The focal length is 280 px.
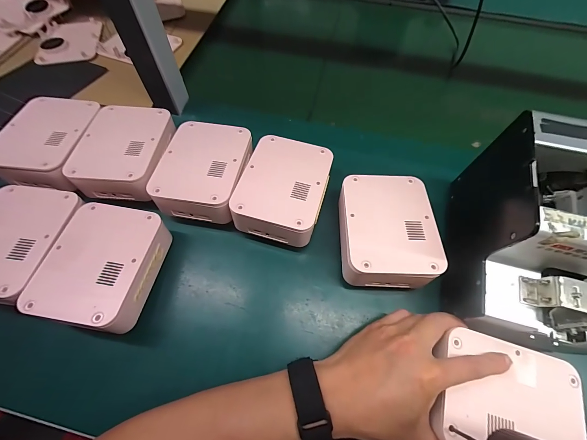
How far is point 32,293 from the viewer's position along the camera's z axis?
10.88 inches

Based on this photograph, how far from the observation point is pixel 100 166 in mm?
327

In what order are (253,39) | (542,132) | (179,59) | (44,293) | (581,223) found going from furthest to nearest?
(253,39)
(179,59)
(44,293)
(542,132)
(581,223)

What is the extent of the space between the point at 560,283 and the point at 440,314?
0.097 m

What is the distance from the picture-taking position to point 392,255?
0.942 feet

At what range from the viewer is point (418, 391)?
21.6 cm

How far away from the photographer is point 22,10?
0.502 metres

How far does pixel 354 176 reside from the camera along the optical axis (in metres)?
0.342

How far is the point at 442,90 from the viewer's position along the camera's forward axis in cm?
49.4

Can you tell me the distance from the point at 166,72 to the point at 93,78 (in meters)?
0.171

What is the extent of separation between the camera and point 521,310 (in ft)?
0.818

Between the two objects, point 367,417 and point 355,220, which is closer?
point 367,417

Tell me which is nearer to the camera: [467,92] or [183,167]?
[183,167]

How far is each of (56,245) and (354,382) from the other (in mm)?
326

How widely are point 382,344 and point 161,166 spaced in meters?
0.306

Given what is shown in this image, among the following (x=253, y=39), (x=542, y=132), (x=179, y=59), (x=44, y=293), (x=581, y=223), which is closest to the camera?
(x=581, y=223)

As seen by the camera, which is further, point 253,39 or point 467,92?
point 253,39

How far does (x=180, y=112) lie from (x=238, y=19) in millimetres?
326

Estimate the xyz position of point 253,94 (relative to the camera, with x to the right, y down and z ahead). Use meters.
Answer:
(-0.079, -0.247, 0.551)

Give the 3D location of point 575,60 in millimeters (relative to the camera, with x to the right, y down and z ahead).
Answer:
(588, -333, 586)

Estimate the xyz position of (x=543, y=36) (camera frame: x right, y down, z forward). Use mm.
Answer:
(524, -384, 588)

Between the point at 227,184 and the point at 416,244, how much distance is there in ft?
0.711

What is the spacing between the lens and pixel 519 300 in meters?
0.251
